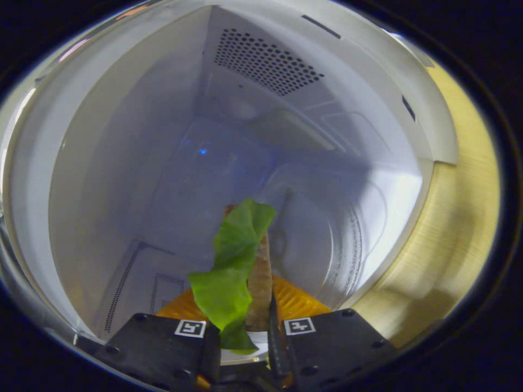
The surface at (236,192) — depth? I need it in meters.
0.292 meters.

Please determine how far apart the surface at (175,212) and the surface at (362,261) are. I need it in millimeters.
267 millimeters.

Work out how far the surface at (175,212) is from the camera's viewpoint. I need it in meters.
0.258 meters.

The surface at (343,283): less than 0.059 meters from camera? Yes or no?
No.

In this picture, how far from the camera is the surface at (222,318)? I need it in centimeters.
6.8 centimeters.

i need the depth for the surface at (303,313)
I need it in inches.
2.9 inches.

